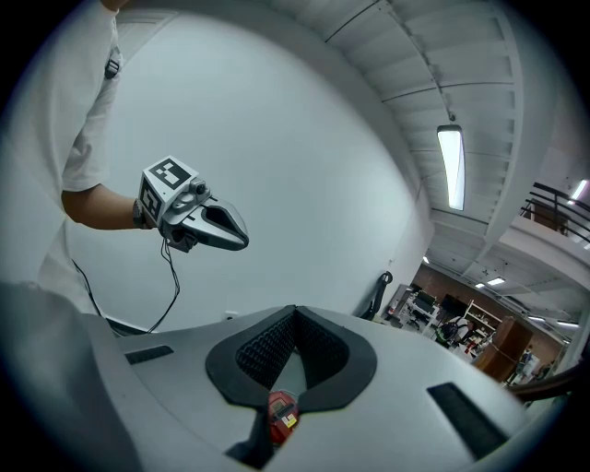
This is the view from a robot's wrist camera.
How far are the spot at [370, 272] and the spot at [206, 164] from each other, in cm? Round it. About 174 cm.
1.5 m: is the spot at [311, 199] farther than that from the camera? Nope.
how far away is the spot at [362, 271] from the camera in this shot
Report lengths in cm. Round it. About 139 cm.
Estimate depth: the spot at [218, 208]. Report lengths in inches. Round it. About 8 in.
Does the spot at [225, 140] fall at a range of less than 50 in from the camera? Yep.
